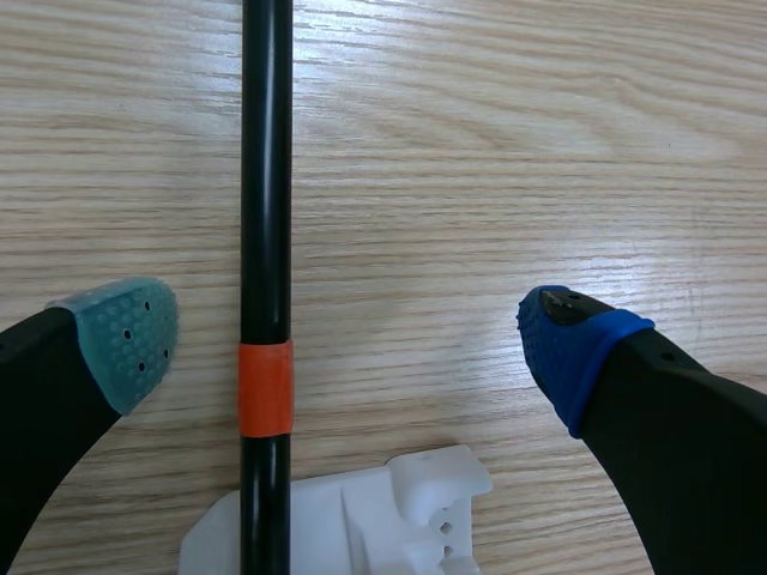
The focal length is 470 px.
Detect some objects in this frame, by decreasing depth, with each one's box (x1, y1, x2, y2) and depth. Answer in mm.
- white plastic part: [179, 446, 491, 575], 133 mm
- black rod: [241, 0, 292, 575], 105 mm

